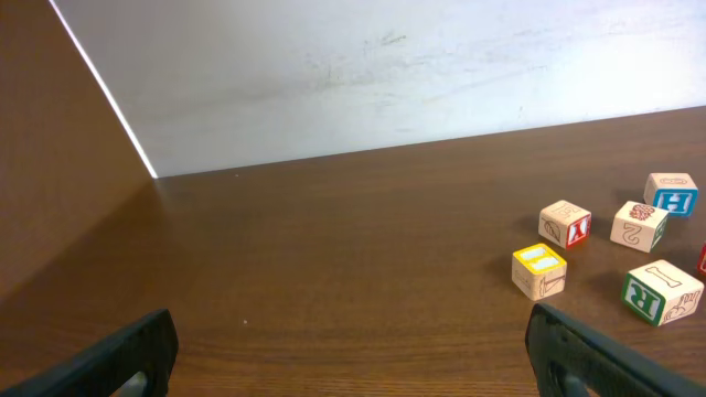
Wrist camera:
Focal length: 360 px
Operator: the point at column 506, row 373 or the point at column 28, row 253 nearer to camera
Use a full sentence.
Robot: Of the point at column 506, row 373 and the point at column 28, row 253, nearest the camera position is the point at column 506, row 373.
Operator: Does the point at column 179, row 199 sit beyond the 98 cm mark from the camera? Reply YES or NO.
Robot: NO
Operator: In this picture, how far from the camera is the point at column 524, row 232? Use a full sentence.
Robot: The point at column 524, row 232 lies at roughly 36.7 cm from the camera.
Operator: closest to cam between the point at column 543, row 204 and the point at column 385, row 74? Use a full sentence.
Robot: In the comparison between the point at column 543, row 204 and the point at column 385, row 74, the closer to the camera is the point at column 543, row 204.
